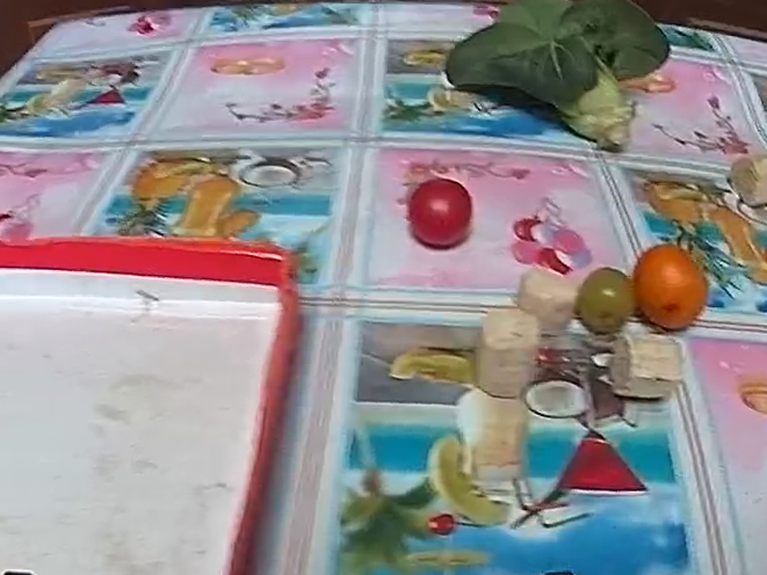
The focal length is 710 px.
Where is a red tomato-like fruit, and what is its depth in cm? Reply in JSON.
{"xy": [440, 210], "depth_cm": 30.6}
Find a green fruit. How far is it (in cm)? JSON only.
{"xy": [607, 299], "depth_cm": 26.1}
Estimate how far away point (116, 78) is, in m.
0.486
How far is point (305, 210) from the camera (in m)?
0.349
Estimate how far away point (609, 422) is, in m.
0.245
